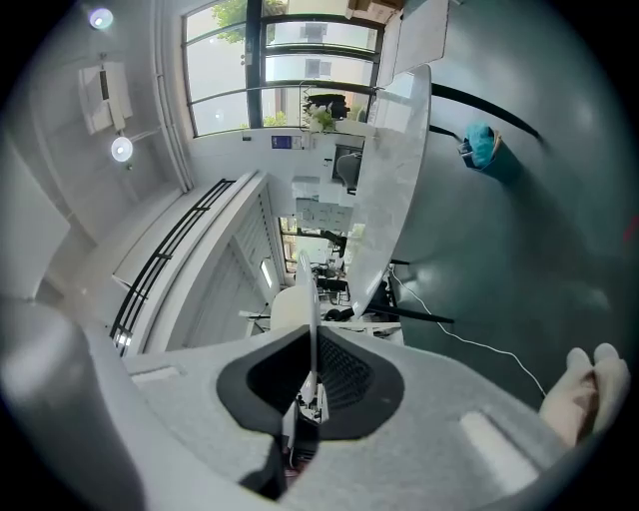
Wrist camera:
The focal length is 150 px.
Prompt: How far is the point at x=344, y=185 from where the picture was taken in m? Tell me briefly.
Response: That's 3.11 m.

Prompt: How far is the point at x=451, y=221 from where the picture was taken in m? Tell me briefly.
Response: That's 0.78 m.

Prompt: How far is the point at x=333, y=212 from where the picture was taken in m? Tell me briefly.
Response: That's 3.72 m.

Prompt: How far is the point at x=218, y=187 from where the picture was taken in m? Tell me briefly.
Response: That's 3.33 m.

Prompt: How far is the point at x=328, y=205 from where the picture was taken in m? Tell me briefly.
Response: That's 3.59 m.

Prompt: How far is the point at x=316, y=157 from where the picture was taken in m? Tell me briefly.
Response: That's 3.10 m.

